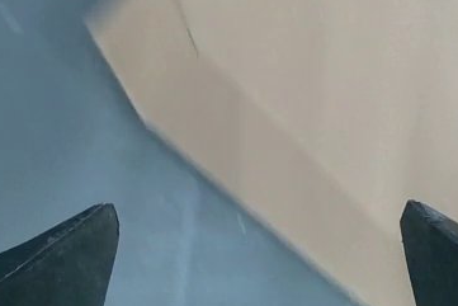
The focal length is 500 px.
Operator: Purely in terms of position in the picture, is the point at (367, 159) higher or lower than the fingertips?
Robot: higher
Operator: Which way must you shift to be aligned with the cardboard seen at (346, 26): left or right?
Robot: right
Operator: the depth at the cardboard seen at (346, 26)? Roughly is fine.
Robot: 34 cm
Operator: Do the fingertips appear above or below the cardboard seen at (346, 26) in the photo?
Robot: below
